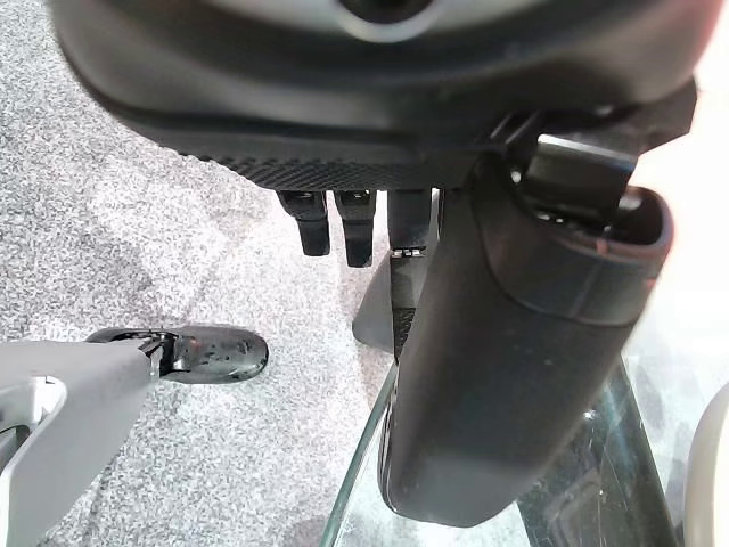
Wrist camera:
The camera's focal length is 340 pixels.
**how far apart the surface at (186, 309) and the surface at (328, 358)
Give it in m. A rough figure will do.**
0.20 metres.

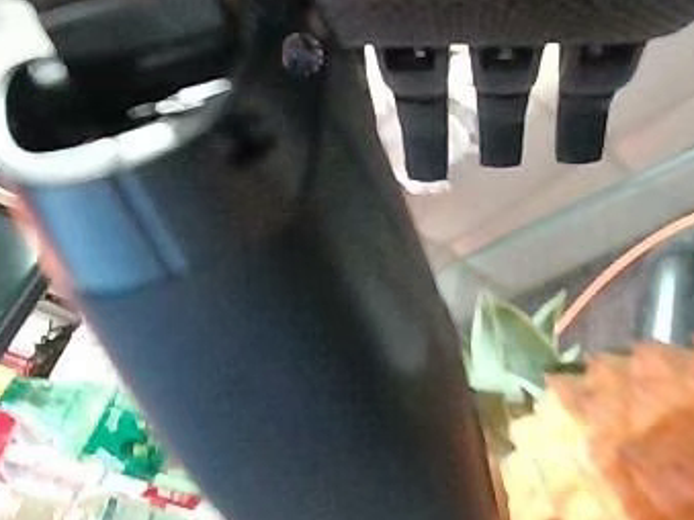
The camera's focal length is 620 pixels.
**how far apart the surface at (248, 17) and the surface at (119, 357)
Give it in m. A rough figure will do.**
0.04 metres.

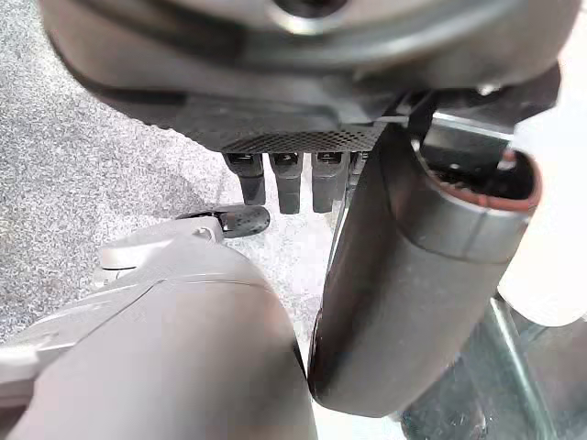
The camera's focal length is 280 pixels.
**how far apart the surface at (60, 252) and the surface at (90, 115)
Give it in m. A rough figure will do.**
0.24 metres.

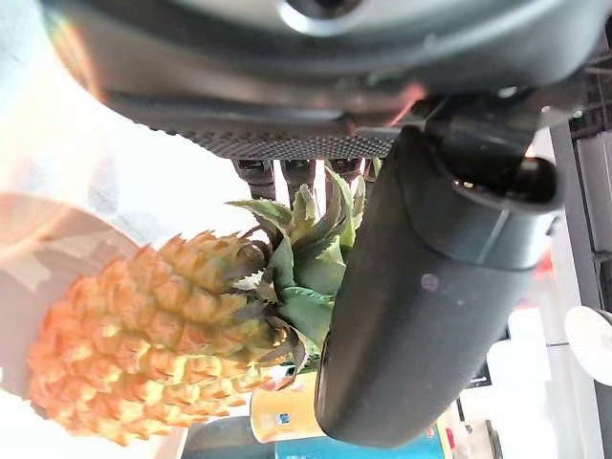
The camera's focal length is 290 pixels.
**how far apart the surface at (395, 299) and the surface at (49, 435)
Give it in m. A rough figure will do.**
0.20 metres.

